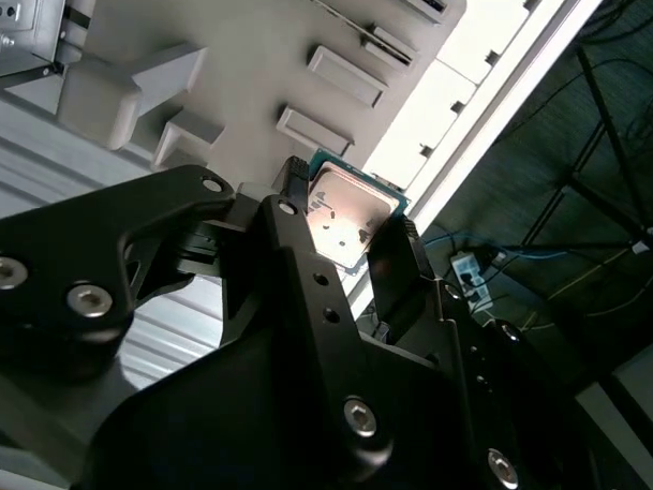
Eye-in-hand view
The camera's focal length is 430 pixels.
What distance separates the cpu @ x=352, y=209 from the camera?
0.149m
If you stretched a string from the spot at pixel x=499, y=223 straight to the cpu @ x=352, y=209, how long would it be?
1.272m
what is distance of the spot at pixel x=240, y=3 to the camera
0.279m
